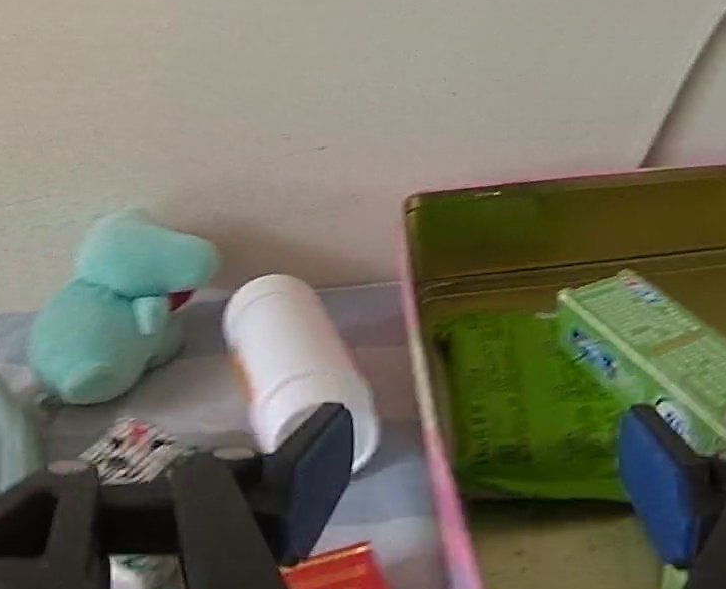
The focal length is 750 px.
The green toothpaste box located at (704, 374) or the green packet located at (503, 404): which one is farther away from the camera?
green packet
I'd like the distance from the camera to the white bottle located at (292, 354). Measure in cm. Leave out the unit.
31
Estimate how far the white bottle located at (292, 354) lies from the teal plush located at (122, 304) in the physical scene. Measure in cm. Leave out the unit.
10
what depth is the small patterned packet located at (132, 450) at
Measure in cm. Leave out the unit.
29
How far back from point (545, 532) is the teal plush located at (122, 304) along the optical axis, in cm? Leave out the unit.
8
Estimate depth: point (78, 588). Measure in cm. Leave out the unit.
7
